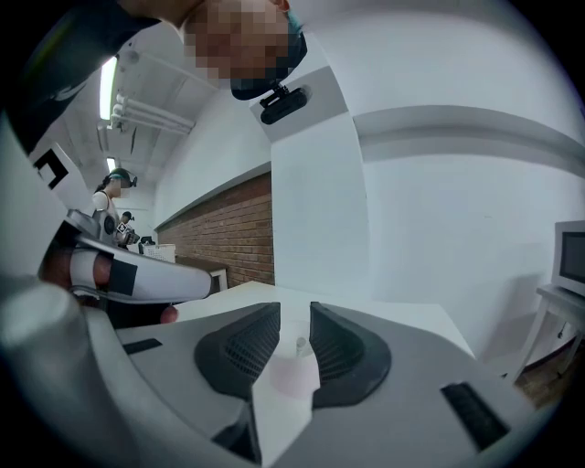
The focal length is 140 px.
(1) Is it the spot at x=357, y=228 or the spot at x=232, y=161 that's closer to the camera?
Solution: the spot at x=357, y=228
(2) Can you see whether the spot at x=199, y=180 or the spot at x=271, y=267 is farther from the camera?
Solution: the spot at x=199, y=180
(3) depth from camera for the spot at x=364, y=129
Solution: 49.9 centimeters
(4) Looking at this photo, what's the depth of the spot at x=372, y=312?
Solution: 33.8 centimeters
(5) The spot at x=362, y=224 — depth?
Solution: 41.9 centimeters
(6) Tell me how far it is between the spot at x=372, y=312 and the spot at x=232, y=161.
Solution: 114.5 centimeters
